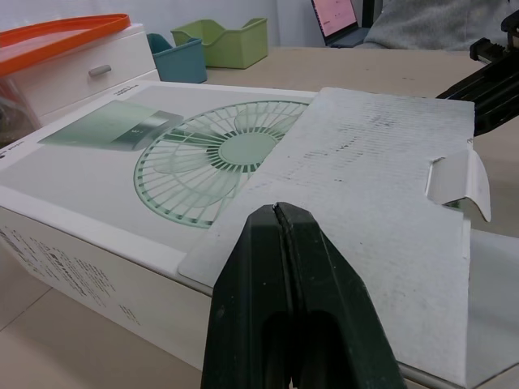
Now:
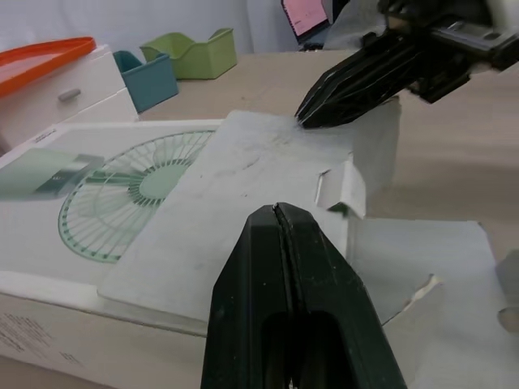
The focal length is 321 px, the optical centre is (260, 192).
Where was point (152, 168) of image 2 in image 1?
[233, 133]
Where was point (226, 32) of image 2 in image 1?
[260, 21]
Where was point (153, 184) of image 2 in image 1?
[233, 149]
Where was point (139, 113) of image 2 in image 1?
hidden
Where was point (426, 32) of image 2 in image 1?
out of view
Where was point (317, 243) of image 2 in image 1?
on the gripper
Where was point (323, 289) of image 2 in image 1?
on the gripper
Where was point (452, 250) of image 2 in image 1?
out of view
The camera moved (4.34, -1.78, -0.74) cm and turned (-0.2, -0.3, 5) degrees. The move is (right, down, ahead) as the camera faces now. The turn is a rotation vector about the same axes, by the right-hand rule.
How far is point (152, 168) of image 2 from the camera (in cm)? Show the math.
In image 1: (233, 133)
Lens distortion: small
With the camera's turn undone = (233, 133) rotated by (0.2, 0.3, -5) degrees = (230, 134)
Disparity in x = 230 - 152 = 78 px
Pixels from centre = 230 - 260 = -30 px
Depth = (focal length · move right - pixels from centre · move ahead) / disparity = (321 · 4.34 - (-30) · (-0.74)) / 78 = (1393.14 - 22.2) / 78 = 1370.94 / 78 = 17.6 cm
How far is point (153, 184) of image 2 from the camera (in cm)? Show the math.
In image 1: (233, 149)
Lens distortion: small
With the camera's turn undone = (233, 149) rotated by (0.2, 0.3, -5) degrees = (231, 150)
Disparity in x = 231 - 153 = 78 px
Pixels from centre = 231 - 260 = -29 px
Depth = (focal length · move right - pixels from centre · move ahead) / disparity = (321 · 4.34 - (-29) · (-0.74)) / 78 = (1393.14 - 21.46) / 78 = 1371.68 / 78 = 17.6 cm
